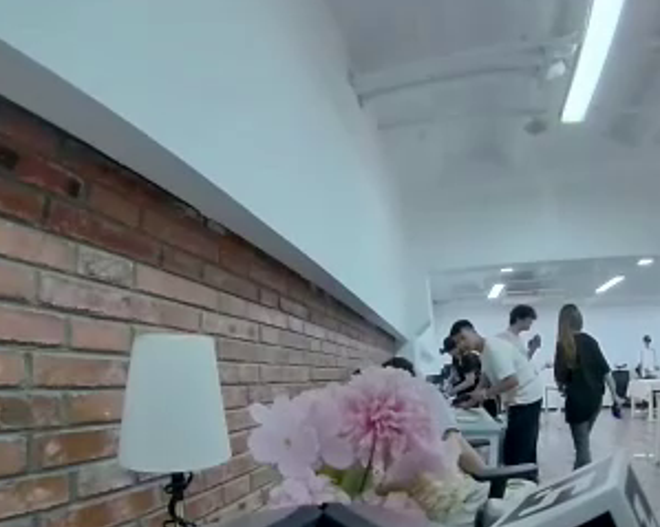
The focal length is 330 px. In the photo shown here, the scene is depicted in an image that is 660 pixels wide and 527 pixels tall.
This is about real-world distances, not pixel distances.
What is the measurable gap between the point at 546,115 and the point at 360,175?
168.8cm

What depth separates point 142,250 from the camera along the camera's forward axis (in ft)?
1.886

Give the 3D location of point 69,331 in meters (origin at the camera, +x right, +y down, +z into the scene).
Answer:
(-0.383, 0.081, 0.407)

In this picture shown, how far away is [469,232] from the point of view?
3.174 metres

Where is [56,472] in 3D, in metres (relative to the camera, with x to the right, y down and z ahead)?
(-0.387, 0.267, 0.317)

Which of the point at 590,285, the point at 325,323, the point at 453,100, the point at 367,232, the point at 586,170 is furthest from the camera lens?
the point at 590,285

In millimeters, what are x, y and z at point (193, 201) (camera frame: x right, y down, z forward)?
(-270, -131, 654)

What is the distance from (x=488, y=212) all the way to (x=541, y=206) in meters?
0.525

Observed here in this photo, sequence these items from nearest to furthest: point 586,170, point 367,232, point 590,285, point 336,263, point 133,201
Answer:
point 133,201 < point 336,263 < point 367,232 < point 586,170 < point 590,285

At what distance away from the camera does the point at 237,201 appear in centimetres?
66.7

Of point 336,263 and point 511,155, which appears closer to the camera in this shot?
point 336,263

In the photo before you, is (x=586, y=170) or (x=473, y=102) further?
(x=586, y=170)

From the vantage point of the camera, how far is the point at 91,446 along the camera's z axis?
1.253ft

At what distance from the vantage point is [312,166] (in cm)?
111.4

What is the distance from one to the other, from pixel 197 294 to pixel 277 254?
11.66 inches

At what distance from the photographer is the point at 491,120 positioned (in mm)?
2640

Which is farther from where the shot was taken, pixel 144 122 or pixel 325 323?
pixel 325 323

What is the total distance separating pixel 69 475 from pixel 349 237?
125.4 cm

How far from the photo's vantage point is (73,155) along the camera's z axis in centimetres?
46.4

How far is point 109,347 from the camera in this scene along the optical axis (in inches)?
18.33

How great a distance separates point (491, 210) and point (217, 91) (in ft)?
10.050

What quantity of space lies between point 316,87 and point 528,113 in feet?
6.209

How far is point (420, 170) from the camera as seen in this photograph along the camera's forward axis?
3.376m
